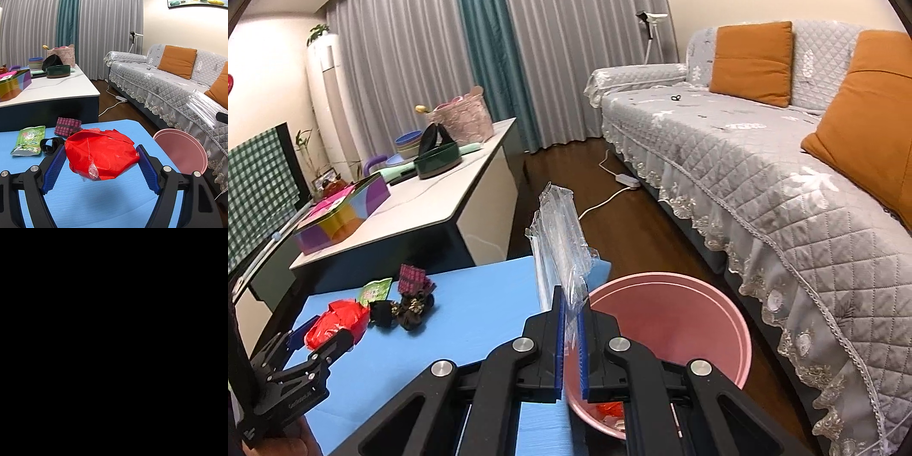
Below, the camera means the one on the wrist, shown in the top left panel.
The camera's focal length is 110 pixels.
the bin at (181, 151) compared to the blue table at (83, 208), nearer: the blue table
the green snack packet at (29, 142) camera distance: 253 mm
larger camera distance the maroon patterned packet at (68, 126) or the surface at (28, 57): the surface at (28, 57)
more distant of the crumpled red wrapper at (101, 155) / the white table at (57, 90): the white table
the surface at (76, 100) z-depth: 321 mm
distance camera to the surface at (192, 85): 726 mm
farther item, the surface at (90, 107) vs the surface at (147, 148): the surface at (90, 107)
